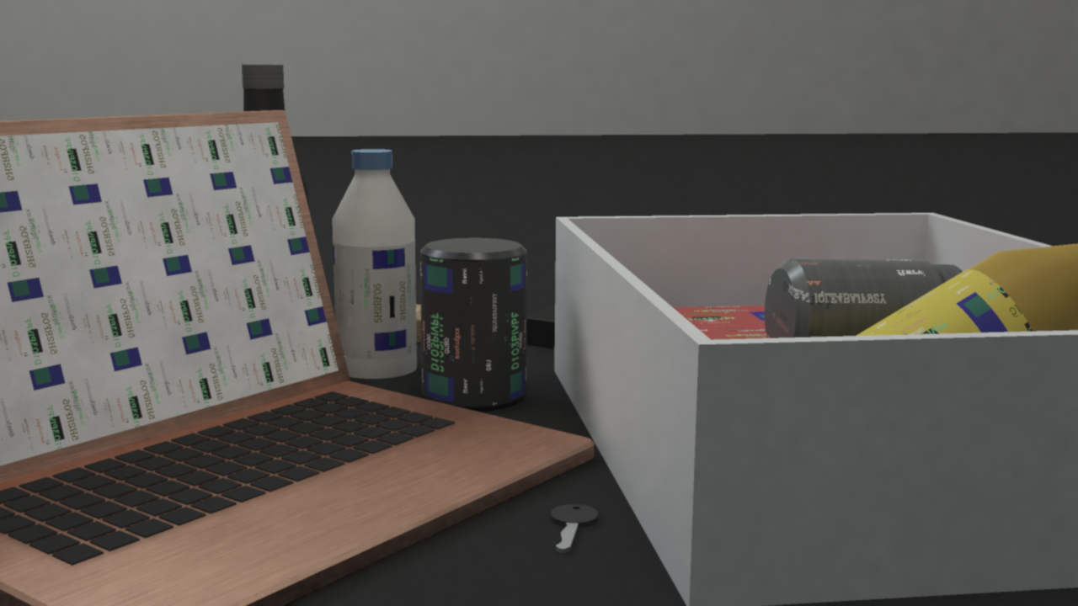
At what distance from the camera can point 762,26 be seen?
148.08 inches

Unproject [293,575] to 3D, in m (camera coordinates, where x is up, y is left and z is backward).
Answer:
(-0.120, 0.109, -0.511)

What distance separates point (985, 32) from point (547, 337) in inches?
135.36

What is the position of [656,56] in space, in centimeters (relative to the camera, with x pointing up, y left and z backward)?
(79.2, -37.8, -371.7)

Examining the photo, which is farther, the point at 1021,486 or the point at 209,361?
the point at 209,361

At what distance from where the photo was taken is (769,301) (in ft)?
2.24

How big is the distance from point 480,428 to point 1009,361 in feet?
1.07

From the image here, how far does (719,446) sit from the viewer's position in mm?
493

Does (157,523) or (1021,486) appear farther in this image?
(157,523)

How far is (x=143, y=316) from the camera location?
702 mm

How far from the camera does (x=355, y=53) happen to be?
354.2 centimetres

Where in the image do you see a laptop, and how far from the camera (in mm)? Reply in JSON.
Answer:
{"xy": [204, 381], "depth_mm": 728}

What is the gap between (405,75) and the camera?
3.58 meters

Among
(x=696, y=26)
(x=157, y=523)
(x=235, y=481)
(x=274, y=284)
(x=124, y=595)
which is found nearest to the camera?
(x=124, y=595)

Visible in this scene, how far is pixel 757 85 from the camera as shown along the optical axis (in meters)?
3.80

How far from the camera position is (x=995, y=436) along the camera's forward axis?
510mm

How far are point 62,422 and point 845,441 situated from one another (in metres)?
0.43

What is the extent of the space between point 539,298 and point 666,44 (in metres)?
2.71

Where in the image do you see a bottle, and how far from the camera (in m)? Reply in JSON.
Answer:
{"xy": [375, 272], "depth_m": 0.854}
